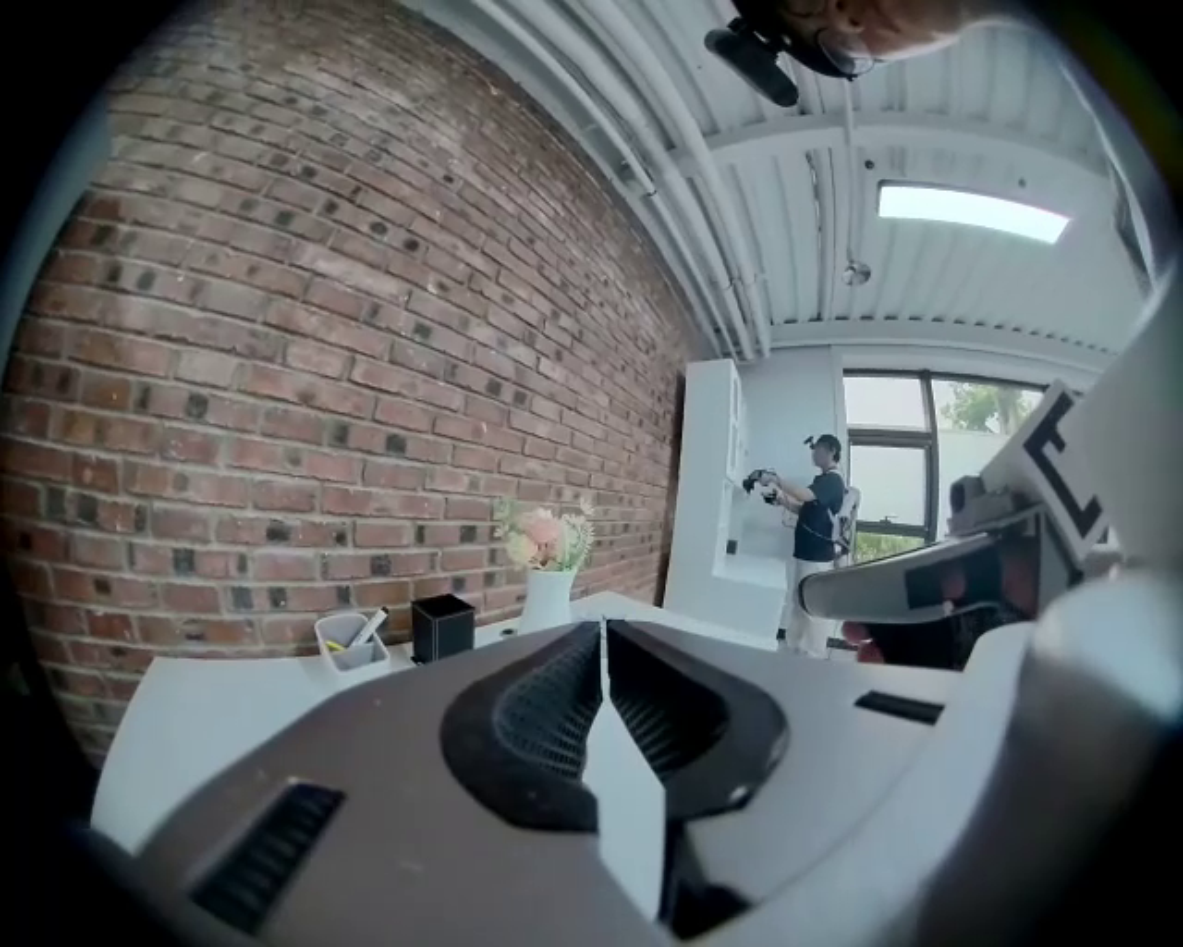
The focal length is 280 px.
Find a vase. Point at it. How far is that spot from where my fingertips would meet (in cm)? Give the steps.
Where the fingertips would meet: at (614, 606), depth ≈ 11.0 cm
Vase: at (548, 590), depth ≈ 38.1 cm
Forward = object depth − fingertip depth = 38.1 − 11.0 = 27.1 cm
Right of the fingertips ≈ -7.5 cm
Down from the fingertips ≈ 10.8 cm
Straight-line distance = √(forward² + right² + down²) = √(27.1² + (-7.5)² + 10.8²) = 30.1 cm
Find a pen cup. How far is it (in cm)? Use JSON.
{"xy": [352, 622], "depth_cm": 36.9}
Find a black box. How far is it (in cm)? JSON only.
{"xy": [446, 620], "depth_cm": 41.4}
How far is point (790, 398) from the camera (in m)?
2.179
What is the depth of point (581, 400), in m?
0.887
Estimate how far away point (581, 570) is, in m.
0.940
